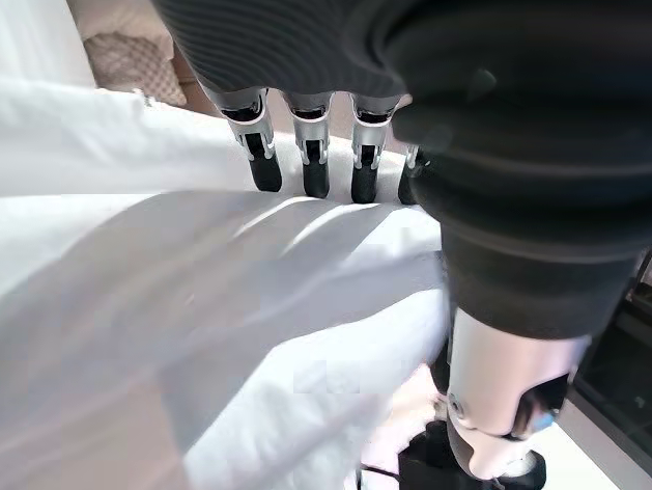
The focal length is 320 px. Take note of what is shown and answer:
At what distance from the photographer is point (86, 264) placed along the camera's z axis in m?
0.150

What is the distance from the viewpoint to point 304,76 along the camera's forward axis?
0.078m

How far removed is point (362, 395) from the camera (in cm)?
12.2

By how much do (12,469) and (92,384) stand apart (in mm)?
33

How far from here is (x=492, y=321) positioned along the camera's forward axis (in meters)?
0.062

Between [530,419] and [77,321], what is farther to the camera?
[77,321]

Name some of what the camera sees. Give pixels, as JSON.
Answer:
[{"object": "white cloth", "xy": [202, 337]}]

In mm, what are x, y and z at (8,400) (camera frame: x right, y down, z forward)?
(-111, 54, 111)

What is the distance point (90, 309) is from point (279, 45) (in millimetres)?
131

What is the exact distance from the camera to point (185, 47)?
87mm

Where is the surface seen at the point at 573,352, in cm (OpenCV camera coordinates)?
(4.8, 2.1, 6.1)

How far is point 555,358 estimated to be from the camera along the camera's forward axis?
2.43 inches

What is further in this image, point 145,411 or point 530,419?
point 145,411

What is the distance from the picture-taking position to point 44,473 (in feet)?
0.345

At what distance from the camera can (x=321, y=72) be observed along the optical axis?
7.3 cm

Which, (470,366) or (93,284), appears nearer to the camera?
(470,366)

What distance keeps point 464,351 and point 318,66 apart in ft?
0.234

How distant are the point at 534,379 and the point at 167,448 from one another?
11.9 centimetres
